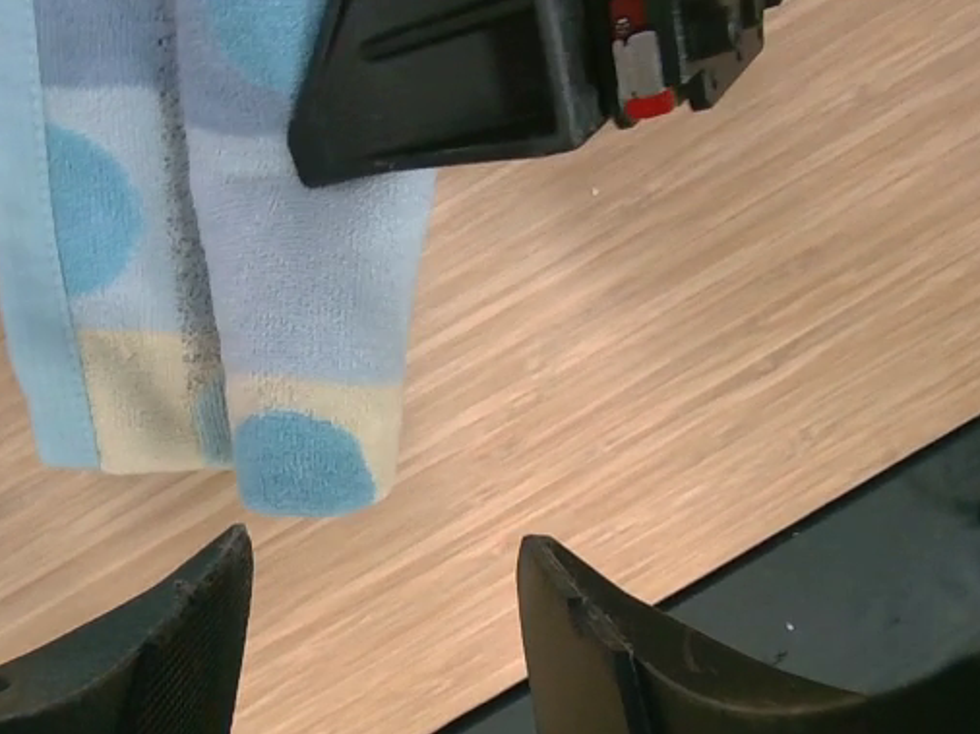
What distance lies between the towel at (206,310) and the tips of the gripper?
3.8 in.

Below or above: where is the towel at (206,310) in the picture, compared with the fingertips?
Above.

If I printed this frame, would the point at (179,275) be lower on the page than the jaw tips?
No.

